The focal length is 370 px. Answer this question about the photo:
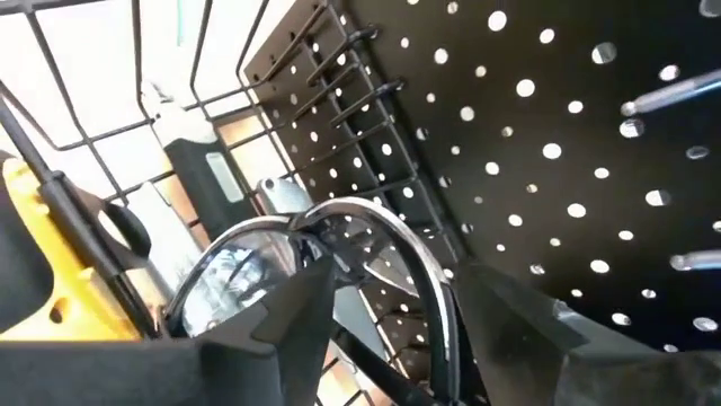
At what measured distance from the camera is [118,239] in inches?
4.91

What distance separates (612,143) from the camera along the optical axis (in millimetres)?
122

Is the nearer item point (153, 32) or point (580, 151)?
point (580, 151)

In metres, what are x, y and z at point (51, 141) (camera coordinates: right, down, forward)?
(-0.166, -0.034, 0.192)

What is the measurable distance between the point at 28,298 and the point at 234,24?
236mm

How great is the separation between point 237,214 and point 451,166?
0.111 metres

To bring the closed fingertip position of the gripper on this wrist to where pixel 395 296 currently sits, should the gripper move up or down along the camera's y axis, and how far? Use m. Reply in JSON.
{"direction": "down", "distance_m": 0.042}

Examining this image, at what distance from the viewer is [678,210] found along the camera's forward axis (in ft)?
0.385

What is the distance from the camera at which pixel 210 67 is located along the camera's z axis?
24.8 cm

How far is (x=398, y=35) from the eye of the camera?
157 mm

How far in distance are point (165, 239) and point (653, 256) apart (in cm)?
20.6

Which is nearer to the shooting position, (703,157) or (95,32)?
(703,157)

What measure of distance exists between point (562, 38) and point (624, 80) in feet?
0.077

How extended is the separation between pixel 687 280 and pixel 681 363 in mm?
115

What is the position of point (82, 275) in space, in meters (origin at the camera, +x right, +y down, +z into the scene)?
(-0.083, 0.021, 0.106)

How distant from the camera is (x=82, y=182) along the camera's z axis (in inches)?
7.73

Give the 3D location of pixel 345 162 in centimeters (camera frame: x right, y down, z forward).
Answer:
(-1.0, -2.5, 21.3)

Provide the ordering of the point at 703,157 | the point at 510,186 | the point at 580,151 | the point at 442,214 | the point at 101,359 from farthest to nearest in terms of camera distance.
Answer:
the point at 442,214
the point at 510,186
the point at 580,151
the point at 703,157
the point at 101,359

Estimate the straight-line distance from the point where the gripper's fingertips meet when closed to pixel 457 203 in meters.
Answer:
0.077

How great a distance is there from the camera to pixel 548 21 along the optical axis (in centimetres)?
11.9

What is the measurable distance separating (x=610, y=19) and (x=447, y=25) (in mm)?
55

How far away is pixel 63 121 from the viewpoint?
0.645ft

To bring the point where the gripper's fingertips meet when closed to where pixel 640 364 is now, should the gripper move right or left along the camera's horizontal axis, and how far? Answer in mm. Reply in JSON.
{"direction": "right", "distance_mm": 24}

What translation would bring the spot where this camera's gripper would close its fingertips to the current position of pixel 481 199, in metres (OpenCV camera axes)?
(0.043, -0.022, 0.055)

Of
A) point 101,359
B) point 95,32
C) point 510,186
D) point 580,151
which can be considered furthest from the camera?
point 95,32

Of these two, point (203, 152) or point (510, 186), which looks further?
point (203, 152)

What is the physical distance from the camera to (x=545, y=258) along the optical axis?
15.7 centimetres
